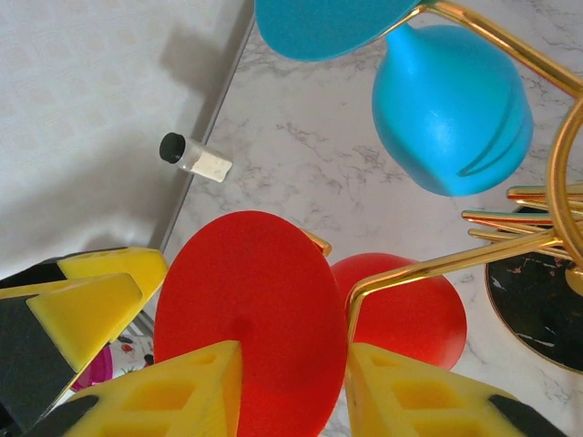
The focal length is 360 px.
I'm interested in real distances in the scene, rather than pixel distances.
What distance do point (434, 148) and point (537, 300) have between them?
0.671 feet

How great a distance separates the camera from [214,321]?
11.0 cm

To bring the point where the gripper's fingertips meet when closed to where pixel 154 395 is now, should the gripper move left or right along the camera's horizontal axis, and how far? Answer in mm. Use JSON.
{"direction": "left", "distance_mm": 28}

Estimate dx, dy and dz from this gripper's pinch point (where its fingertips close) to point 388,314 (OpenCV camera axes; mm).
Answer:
(43, 5, 66)

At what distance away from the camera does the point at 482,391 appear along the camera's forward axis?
65mm

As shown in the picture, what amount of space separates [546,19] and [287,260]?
0.416 meters

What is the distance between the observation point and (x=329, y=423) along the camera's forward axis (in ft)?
1.322

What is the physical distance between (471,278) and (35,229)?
23.58 inches

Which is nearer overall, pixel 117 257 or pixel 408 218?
pixel 117 257

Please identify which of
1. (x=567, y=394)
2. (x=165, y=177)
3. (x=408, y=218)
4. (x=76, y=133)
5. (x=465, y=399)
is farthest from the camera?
(x=165, y=177)

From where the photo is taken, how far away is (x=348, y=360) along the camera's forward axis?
0.087 meters

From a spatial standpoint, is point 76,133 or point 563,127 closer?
point 563,127

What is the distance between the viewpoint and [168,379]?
7.1cm

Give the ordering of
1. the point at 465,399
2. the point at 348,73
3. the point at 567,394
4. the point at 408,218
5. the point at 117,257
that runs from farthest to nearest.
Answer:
the point at 348,73 → the point at 408,218 → the point at 567,394 → the point at 117,257 → the point at 465,399

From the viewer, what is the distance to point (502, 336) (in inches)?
12.79

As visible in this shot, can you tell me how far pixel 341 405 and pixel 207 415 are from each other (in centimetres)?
38.7

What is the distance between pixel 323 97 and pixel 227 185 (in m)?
0.202

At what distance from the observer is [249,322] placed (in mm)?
102

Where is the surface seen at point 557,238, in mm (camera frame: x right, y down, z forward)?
(60, 4, 80)

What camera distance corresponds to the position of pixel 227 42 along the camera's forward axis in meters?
0.680

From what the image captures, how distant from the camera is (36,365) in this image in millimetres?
141

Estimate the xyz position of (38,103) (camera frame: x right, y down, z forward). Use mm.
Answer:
(-350, -164, 491)

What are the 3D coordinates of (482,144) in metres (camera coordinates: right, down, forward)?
(0.097, -0.039, 0.181)

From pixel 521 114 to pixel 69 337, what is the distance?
238 mm

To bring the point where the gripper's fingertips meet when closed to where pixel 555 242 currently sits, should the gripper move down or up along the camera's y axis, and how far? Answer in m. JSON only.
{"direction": "up", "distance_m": 0.031}

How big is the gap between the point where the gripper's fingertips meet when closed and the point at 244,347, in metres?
0.016

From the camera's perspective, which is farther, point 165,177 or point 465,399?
point 165,177
